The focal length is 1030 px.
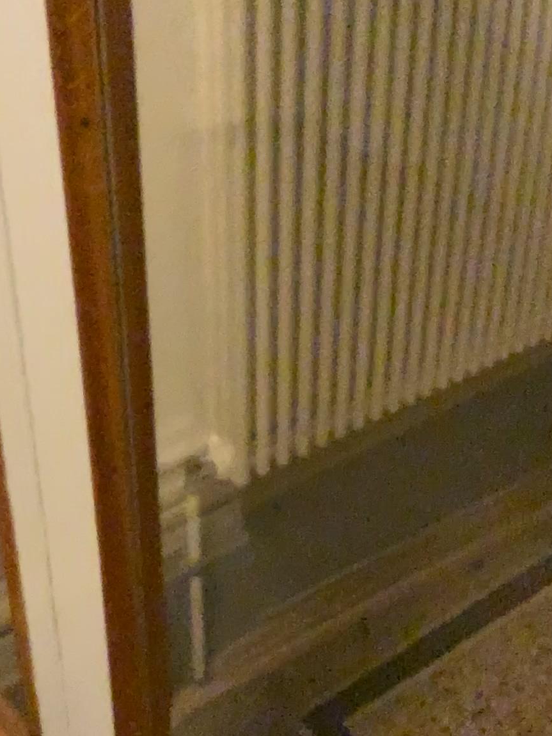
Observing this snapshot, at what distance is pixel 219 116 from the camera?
147 cm

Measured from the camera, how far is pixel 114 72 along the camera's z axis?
62 centimetres

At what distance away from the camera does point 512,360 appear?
224 cm

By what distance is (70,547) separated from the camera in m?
0.85

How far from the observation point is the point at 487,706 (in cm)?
187

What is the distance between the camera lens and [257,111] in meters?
1.49

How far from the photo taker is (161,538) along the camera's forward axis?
1804mm

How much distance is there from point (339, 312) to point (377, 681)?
27.7 inches

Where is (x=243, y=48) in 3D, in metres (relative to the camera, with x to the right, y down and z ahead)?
(-0.05, -0.44, 1.43)

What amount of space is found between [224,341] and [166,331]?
12cm

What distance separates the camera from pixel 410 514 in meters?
2.29

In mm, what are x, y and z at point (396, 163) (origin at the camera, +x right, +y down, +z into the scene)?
(199, -337, 1722)

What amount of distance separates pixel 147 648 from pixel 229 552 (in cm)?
106

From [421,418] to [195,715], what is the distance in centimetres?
76

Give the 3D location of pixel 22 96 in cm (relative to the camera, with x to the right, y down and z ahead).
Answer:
(-16, -18, 66)

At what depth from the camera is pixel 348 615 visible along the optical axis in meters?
2.10
